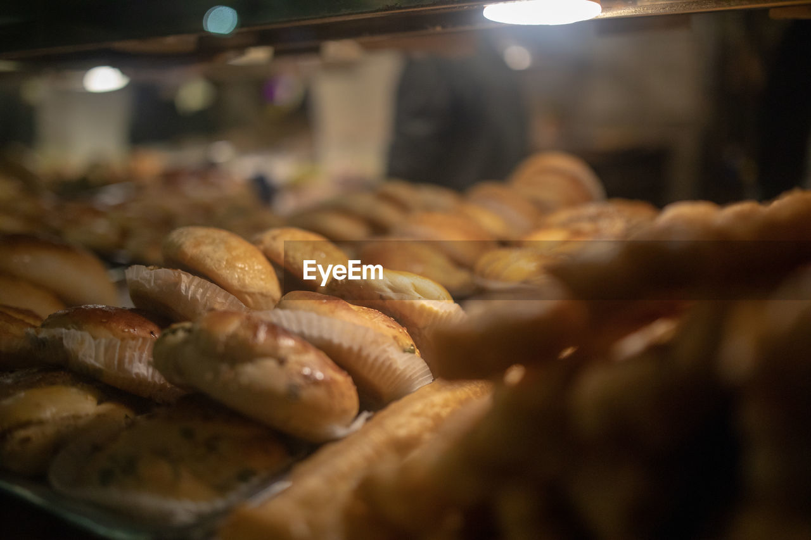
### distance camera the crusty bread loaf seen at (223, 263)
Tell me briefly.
Close to 18.4 inches.

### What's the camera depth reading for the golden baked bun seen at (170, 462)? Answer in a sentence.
I'd estimate 13.4 inches.

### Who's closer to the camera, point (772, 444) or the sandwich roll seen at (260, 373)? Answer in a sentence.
It's point (772, 444).

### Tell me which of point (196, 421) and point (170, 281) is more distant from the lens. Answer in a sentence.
Point (170, 281) is further.

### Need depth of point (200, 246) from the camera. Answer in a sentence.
It's roughly 18.7 inches from the lens.

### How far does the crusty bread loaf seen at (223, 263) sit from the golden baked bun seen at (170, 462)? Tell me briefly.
Looks like 6.3 inches.

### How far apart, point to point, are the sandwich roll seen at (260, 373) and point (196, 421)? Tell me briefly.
Around 2.0 inches, point to point.

